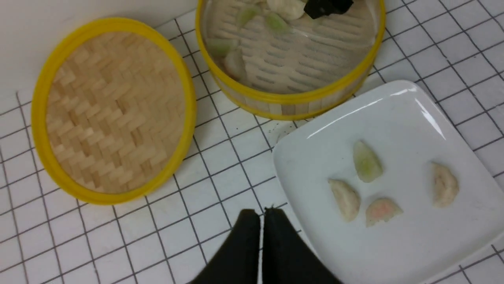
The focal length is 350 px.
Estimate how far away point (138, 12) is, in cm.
54.6
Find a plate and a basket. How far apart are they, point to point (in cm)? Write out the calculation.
Plate: at (398, 251), depth ≈ 43.8 cm
Basket: at (256, 95), depth ≈ 45.3 cm
Gap in the image plane ≈ 26.0 cm
Depth gap = 45.3 - 43.8 = 1.5 cm
Distance = √(gap in the image plane² + depth gap²) = √(26.0² + 1.5²) = 26.0 cm
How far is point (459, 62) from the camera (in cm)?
52.0
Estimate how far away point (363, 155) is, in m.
0.46
